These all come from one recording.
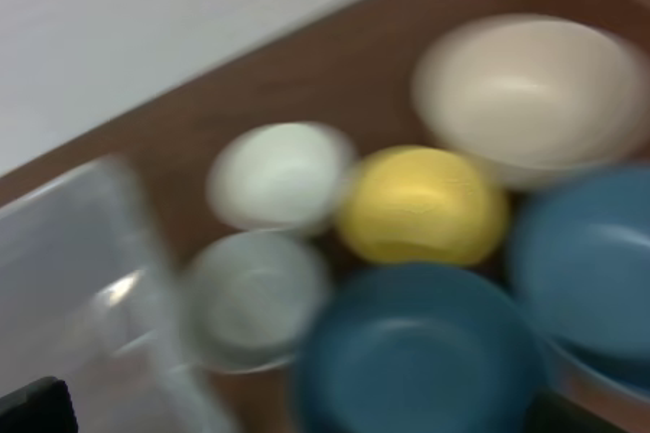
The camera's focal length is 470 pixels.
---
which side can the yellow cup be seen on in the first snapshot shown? Right.
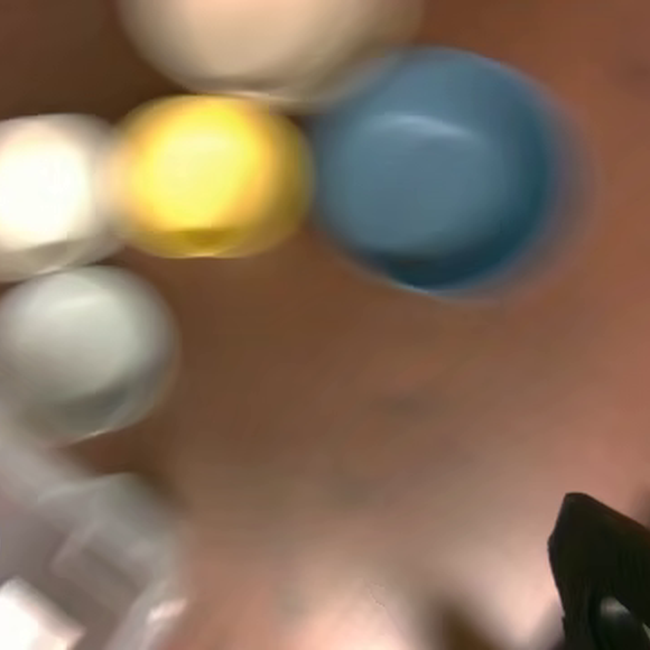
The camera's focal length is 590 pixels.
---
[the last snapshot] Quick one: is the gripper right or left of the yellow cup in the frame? Right.
